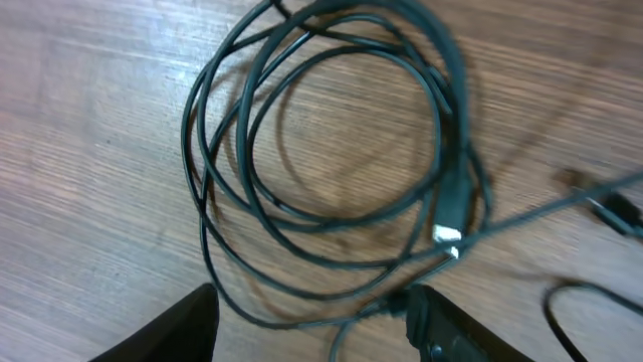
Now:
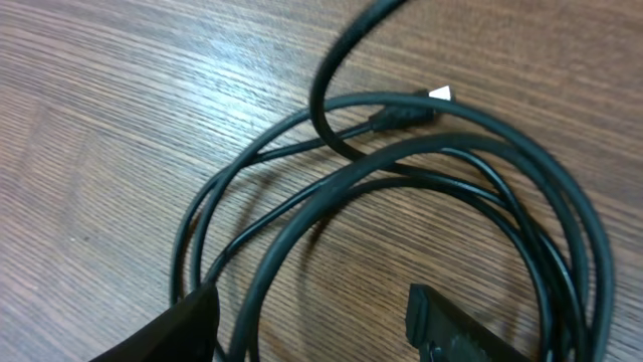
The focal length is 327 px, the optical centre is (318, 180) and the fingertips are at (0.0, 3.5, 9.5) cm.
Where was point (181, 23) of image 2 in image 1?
out of view
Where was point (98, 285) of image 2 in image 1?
[126, 174]
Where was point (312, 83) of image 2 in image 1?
out of view
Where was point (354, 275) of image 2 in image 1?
[315, 123]
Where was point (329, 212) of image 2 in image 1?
[291, 83]
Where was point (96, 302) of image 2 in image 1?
[127, 188]
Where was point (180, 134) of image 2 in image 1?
[170, 45]
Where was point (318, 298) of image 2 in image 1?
[292, 145]
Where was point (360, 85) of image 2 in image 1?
out of view
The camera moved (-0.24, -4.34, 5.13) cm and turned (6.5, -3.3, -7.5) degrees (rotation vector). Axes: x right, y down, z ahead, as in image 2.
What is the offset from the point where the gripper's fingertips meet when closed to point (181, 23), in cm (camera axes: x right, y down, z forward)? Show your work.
Match in image 1: out of view, so can't triangulate
Estimated depth ≈ 14.5 cm
Right of the camera = (x - centre x) × depth / focal length = (181 - 318) × 14.5 / 327 = -6.1 cm
Down from the camera = (y - centre y) × depth / focal length = (23 - 180) × 14.5 / 327 = -7.0 cm
Offset = (right, down, depth) - fingertips = (-6.1, -7.0, 14.5) - (0.0, 3.5, 9.5) = (-6.1, -10.5, 5.0) cm
If I closed now, would that point be between the fingertips? no
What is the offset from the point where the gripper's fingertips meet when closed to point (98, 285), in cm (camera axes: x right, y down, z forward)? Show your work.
Match in image 1: (126, 174)
Lens distortion: small
With the camera's turn undone = (126, 174) rotated by (-6.5, 3.3, 7.5) degrees = (150, 188)
Parallax in y = 188 - 285 = -97 px
Pixels from centre = 188 - 180 = 8 px
Depth = (focal length × move down - pixels from centre × move ahead) / parallax = (327 × (-4.34) - 8 × 5.13) / (-97) = (-1419.18 - 41.04) / (-97) = -1460.22 / (-97) = 15.1 cm
Right of the camera ≈ -10.3 cm
Down from the camera ≈ 4.9 cm
Offset = (right, down, depth) - fingertips = (-10.3, 4.9, 15.1) - (0.0, 3.5, 9.5) = (-10.3, 1.4, 5.6) cm
If I closed now, would that point be between the fingertips? no
